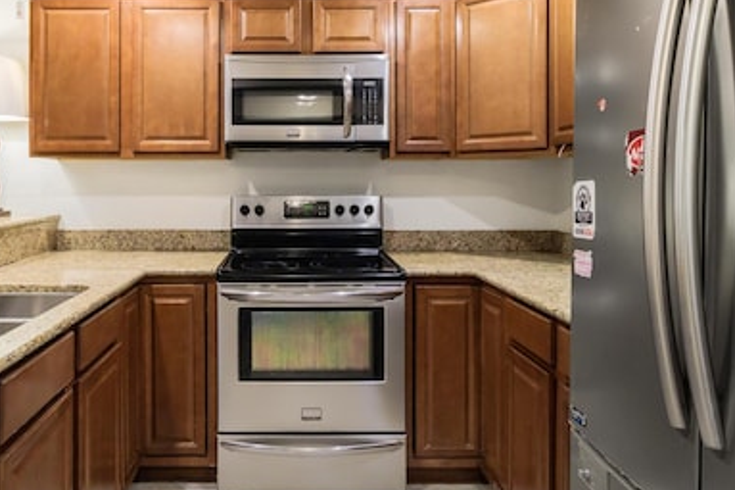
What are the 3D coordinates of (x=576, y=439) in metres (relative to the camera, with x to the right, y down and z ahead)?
(0.47, 0.45, 1.33)

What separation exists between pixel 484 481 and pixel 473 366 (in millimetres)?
523

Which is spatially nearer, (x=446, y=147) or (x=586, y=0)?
(x=586, y=0)

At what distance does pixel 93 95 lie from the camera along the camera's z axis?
2.30 m

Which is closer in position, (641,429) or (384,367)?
(641,429)

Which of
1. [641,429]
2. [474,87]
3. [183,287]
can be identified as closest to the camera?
[641,429]

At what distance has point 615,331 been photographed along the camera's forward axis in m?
1.13

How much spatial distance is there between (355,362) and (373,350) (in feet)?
0.29

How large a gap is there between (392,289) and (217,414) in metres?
0.91

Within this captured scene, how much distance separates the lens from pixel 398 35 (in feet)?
8.27

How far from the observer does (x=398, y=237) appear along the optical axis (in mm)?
2903

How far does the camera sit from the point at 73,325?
1.40 m

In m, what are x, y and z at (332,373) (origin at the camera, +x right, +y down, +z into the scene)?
(-0.16, 0.53, 2.19)

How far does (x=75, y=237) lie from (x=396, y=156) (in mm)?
1795

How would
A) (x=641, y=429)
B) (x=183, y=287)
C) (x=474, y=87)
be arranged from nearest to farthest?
(x=641, y=429) < (x=183, y=287) < (x=474, y=87)

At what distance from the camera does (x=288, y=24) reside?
7.92 ft

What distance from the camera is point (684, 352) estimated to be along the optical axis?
0.87m

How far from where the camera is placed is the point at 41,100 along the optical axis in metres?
2.25

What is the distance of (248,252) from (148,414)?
906 mm

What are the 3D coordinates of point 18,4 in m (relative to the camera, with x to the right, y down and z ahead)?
(-1.91, -1.31, 2.47)

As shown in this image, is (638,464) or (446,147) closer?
(638,464)

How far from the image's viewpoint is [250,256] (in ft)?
8.46

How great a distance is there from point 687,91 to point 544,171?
2242 millimetres
